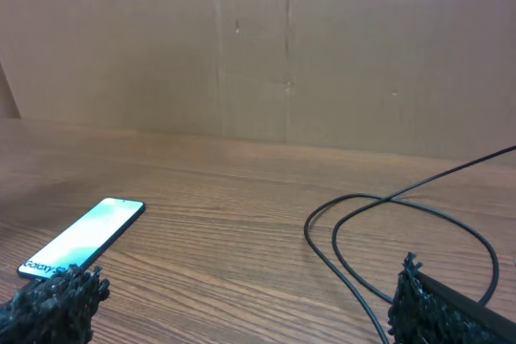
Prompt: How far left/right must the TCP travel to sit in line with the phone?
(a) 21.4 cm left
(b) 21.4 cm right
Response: (a) 21.4 cm left

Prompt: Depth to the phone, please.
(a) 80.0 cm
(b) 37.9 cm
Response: (b) 37.9 cm

